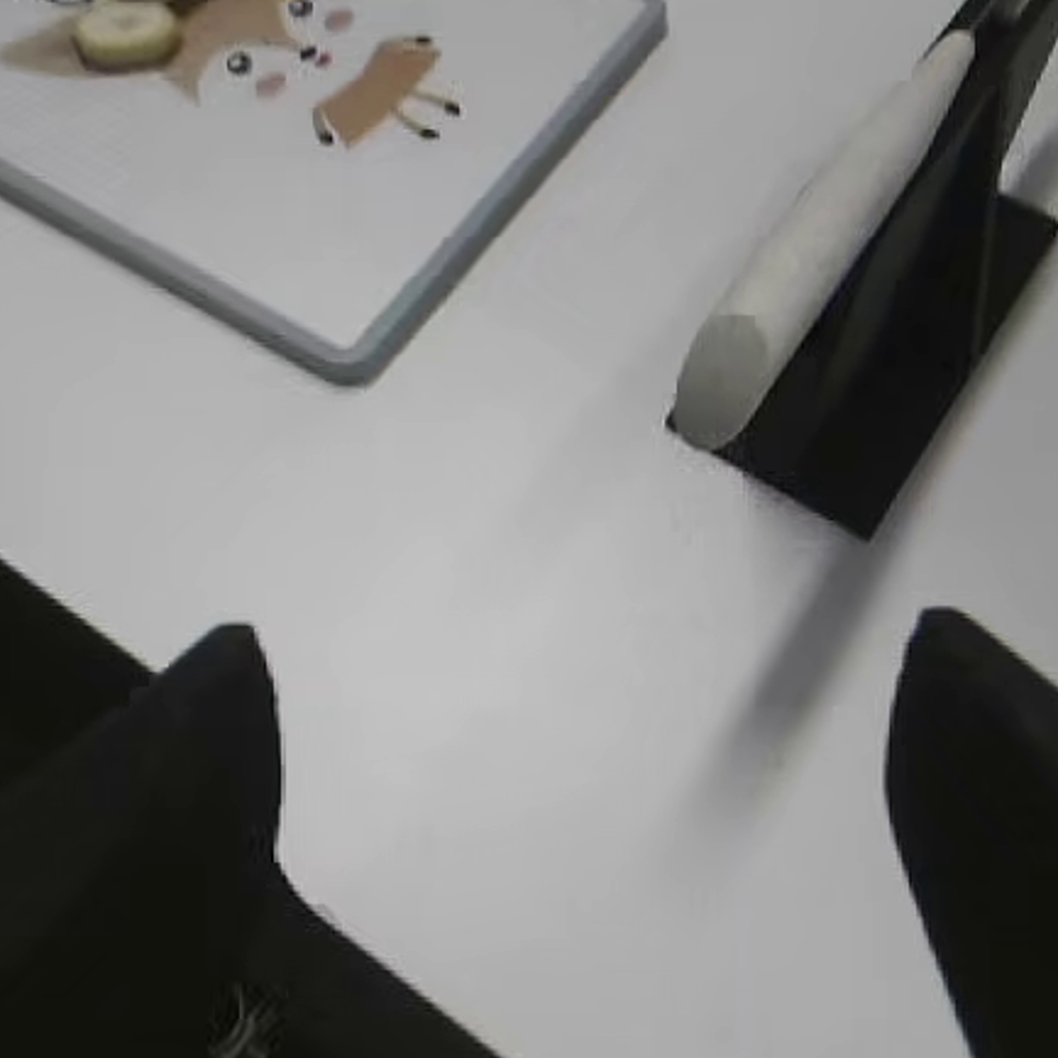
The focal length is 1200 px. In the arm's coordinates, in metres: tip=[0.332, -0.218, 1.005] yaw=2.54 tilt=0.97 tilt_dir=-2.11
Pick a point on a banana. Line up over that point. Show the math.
Banana: pixel (123, 35)
Going straight down, the gripper lands at: (660, 1007)
Offset right in the picture ≈ -0.190 m
Offset up in the picture ≈ 0.344 m
Picture right, in the arm's axes = (cos(yaw), sin(yaw)) = (cos(2.54), sin(2.54)) = (-0.824, 0.566)
Picture up, in the arm's axes = (-sin(yaw), cos(yaw)) = (-0.566, -0.824)
Move = offset right × picture right + offset up × picture up = -0.190 × (-0.824, 0.566) + 0.344 × (-0.566, -0.824) = (-0.038, -0.391) m
New position = tip + move = (0.332, -0.218) + (-0.038, -0.391) = (0.294, -0.609) m
Length of the move = √((-0.038)² + (-0.391)²) = 0.393 m
Lined up already (within 0.02 m)? 0.393 ≥ 0.02, so no
